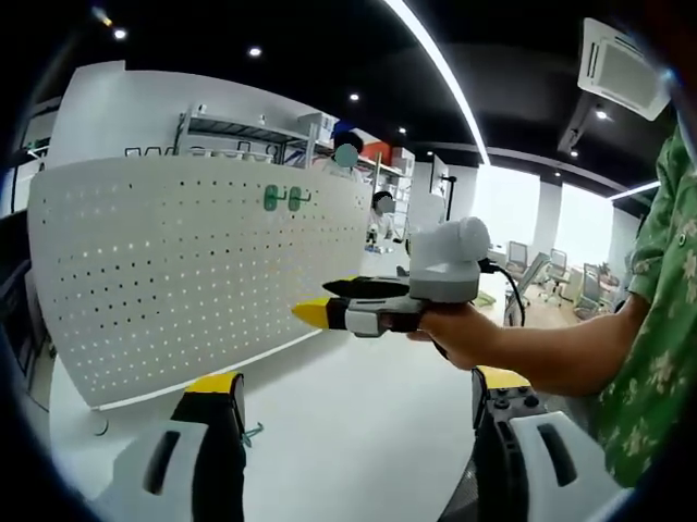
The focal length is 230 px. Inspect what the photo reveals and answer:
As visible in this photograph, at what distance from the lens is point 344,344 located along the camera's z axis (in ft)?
1.711

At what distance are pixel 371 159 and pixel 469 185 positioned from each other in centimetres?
257.7

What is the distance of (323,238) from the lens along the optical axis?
0.485 meters

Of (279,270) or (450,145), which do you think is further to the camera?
(450,145)

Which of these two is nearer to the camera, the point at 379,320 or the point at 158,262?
the point at 379,320

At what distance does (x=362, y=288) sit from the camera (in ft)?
0.875

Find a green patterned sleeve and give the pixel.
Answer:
[647,259]

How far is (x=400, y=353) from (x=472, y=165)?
583.9cm

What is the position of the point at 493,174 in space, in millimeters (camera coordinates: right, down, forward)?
(3435, -2270, 4596)

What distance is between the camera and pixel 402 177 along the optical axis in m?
4.708

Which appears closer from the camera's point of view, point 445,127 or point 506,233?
point 445,127

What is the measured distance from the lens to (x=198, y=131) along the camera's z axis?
5.620 feet

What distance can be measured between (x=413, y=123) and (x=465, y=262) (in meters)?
4.736

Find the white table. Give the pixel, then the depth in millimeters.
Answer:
(338, 435), 276 millimeters

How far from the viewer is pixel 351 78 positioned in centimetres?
241.6

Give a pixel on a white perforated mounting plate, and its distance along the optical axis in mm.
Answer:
[195,272], 282 mm

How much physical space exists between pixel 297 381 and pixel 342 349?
14.5 cm

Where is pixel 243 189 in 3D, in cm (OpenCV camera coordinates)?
(-17.1, -11.8, 31.1)

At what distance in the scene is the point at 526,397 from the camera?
63 millimetres

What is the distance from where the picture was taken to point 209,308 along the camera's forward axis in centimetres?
31.2
